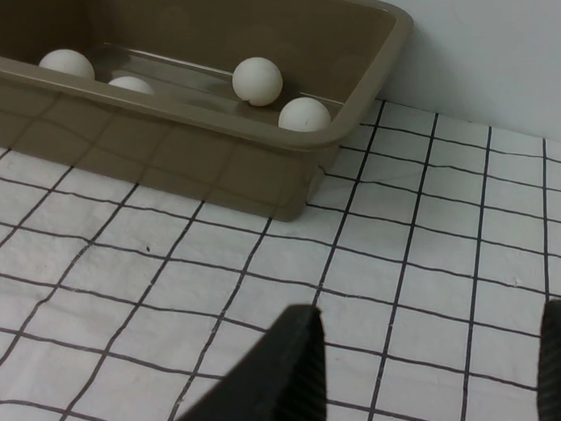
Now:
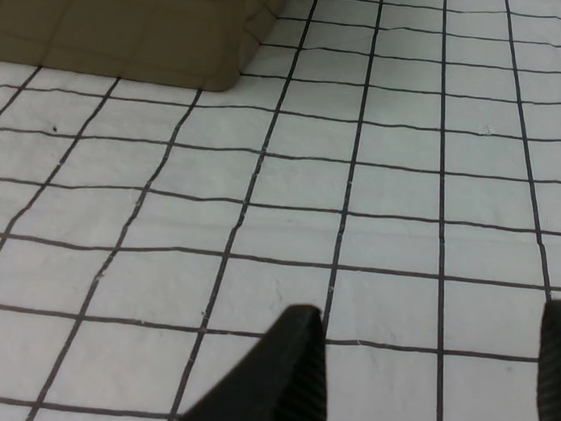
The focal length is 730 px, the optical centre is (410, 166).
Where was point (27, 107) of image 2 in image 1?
[125, 225]
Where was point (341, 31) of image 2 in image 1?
[395, 165]
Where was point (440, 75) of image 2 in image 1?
[478, 219]
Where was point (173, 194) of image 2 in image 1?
[242, 323]
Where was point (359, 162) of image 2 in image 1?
[400, 304]
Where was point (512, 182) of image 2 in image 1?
[531, 338]
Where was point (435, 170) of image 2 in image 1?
[465, 318]
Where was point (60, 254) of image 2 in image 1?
[149, 375]
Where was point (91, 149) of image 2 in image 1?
[177, 272]
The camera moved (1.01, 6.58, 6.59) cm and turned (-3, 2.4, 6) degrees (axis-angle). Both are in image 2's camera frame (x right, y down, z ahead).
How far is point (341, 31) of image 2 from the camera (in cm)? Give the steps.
Same point in image 1: (395, 165)
Lens distortion: small
Corrected for the turn = (395, 165) rotated by (3, -2.4, -6) degrees = (362, 130)
Parallax in y = 130 - 31 = 99 px
Pixels from centre = 130 - 166 = -36 px
Depth = (focal length × move down - pixels from centre × move ahead) / parallax = (730 × 6.58 - (-36) × 6.59) / 99 = (4803.4 - (-237.24)) / 99 = 5040.64 / 99 = 50.9 cm
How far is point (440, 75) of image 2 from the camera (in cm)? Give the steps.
Same point in image 1: (478, 219)
Lens distortion: small
Corrected for the turn = (478, 219) rotated by (3, -2.4, -6) degrees = (450, 175)
Parallax in y = 175 - 75 = 100 px
Pixels from centre = 175 - 166 = 9 px
Depth = (focal length × move down - pixels from centre × move ahead) / parallax = (730 × 6.58 - 9 × 6.59) / 100 = (4803.4 - 59.31) / 100 = 4744.09 / 100 = 47.4 cm
